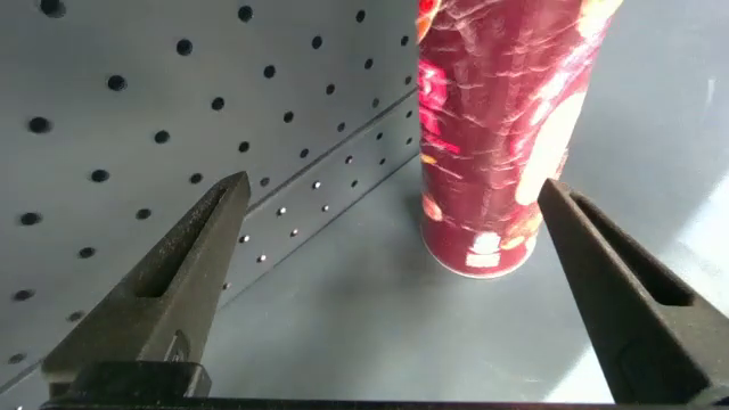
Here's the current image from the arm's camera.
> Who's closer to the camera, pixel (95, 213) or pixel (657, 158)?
pixel (95, 213)
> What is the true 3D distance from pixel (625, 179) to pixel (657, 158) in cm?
~3.0cm
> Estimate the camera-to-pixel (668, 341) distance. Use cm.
~7.2cm
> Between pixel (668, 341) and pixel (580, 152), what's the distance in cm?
~20.6cm
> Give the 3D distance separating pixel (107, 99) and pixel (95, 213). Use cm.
~4.4cm
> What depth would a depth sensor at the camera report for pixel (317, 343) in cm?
~20.5cm
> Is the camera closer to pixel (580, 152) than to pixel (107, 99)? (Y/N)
N
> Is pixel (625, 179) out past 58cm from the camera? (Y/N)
N
